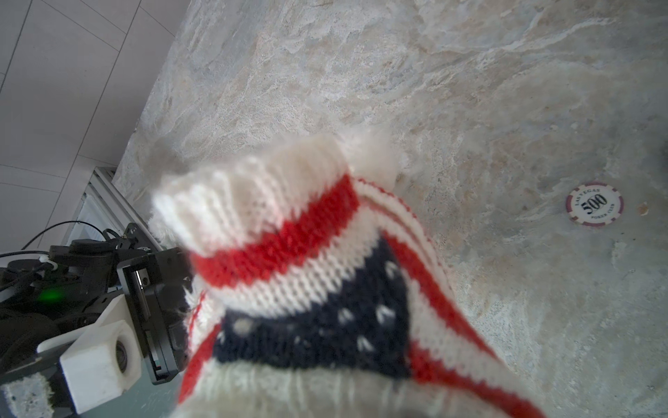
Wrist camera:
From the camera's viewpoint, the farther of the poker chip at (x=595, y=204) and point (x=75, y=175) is point (x=75, y=175).
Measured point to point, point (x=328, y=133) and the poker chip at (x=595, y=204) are 30.2 cm apart.
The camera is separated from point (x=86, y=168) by 56.4 cm.
